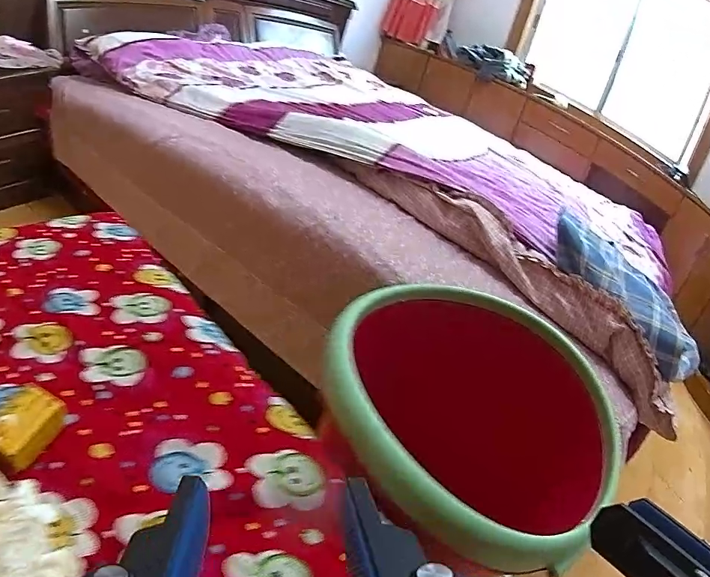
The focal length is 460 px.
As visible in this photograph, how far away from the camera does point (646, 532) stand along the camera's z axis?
0.381ft

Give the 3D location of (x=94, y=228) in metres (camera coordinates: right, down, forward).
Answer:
(-0.229, -0.062, 0.365)

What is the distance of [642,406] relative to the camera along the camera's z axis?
61.3 cm

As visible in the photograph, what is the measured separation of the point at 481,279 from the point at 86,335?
2.072 feet

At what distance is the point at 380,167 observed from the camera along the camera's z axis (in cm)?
94.6

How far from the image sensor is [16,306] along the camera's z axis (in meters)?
0.258

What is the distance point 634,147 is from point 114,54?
299.3cm

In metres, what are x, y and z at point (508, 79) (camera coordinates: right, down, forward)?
(1.058, -1.422, 2.762)

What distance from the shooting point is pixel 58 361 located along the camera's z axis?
23.3cm

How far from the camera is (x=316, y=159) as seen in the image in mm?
1042

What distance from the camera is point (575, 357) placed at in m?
0.375

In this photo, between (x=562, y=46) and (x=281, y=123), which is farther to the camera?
(x=562, y=46)

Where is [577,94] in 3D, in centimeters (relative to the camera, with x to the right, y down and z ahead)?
(165.5, -146.3, 288.5)

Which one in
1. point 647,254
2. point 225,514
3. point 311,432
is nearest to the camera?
point 225,514

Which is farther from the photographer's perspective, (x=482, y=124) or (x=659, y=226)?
(x=482, y=124)

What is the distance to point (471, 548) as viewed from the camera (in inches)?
8.29

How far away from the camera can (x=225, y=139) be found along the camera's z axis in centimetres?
100.8

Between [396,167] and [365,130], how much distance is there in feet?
0.529

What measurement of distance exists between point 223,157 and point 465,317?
70.2 cm

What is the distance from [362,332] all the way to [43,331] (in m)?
0.227

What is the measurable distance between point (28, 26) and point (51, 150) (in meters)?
0.605

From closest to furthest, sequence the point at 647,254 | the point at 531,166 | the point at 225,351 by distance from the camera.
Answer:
the point at 225,351
the point at 647,254
the point at 531,166

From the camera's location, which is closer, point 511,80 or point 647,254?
point 647,254
